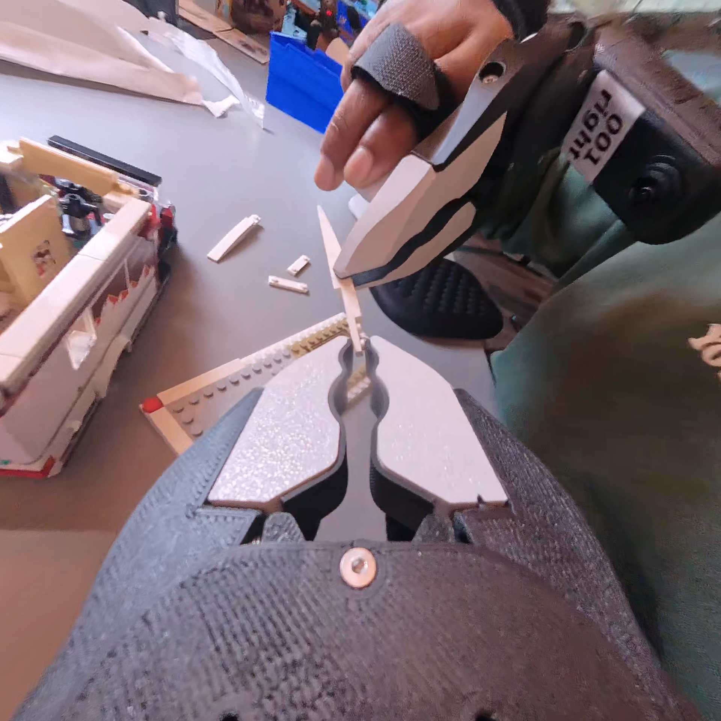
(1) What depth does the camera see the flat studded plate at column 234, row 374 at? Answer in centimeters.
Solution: 18.5 centimeters
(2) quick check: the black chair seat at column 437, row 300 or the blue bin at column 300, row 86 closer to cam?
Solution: the black chair seat
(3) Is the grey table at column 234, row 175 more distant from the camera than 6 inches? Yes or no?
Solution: yes
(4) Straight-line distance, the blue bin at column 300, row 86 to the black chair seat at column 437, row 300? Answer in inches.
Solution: 22.5 inches
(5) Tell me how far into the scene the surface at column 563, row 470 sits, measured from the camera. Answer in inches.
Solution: 8.7 inches
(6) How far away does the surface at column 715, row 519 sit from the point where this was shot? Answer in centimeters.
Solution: 15.7 centimeters
